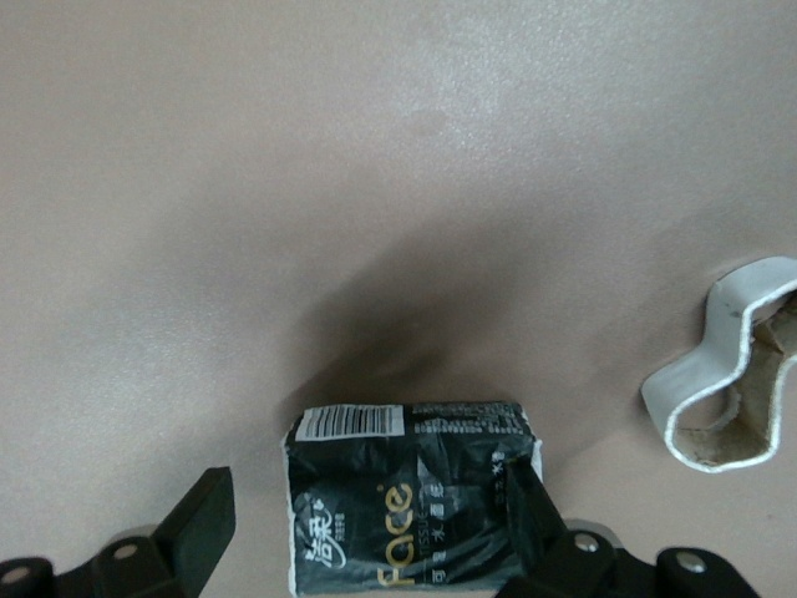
Q: Camera-to-black packet at [396, 486] range?
(1) 8.6 cm
(2) 13.9 cm
A: (2) 13.9 cm
Q: How far sideways must you move the gripper to be aligned with the black packet at [396, 486] in centimetres?
A: 0.9 cm right
